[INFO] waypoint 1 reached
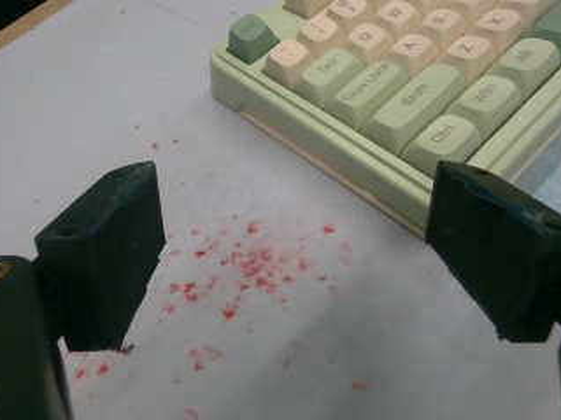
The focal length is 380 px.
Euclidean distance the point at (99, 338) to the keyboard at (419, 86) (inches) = 5
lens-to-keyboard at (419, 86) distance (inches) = 6
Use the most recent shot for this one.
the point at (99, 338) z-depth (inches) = 3
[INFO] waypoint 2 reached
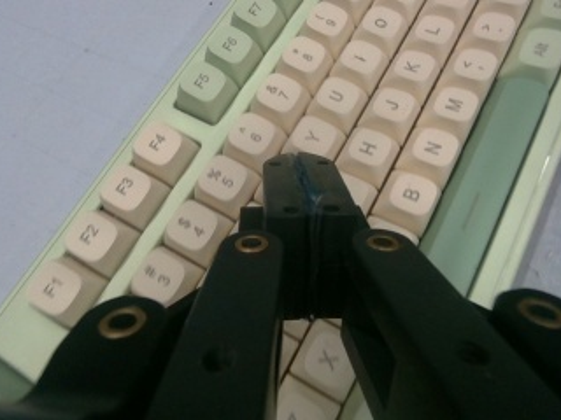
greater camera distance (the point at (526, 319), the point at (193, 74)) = point at (193, 74)
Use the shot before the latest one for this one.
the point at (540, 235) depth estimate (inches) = 3
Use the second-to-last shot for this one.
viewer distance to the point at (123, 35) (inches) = 11
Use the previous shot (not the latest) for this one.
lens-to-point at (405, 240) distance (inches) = 6
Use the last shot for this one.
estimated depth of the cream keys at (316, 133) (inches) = 5
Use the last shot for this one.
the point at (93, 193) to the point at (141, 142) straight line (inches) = 1
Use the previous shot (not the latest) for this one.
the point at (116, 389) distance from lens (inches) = 5
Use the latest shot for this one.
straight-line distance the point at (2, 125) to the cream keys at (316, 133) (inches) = 7
